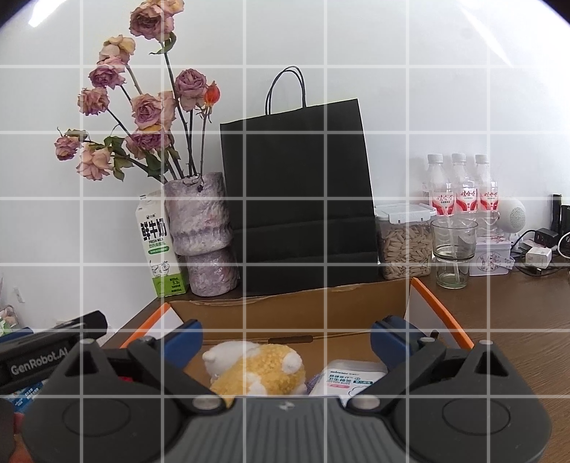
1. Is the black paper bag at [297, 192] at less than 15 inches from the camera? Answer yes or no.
No.
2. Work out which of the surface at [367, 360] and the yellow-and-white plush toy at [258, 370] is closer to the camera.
The yellow-and-white plush toy at [258, 370] is nearer.
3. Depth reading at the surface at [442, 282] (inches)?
Maybe 16.2 inches.
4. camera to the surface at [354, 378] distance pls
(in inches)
Around 7.3 inches.
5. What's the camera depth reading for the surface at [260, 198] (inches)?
18.9 inches or so.
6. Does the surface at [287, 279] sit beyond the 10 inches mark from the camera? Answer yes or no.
Yes.
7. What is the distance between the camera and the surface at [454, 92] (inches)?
Roughly 18.4 inches.
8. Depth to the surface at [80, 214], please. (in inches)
26.9 inches, roughly.
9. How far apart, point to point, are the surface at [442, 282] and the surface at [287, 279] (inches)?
My estimate is 11.2 inches.
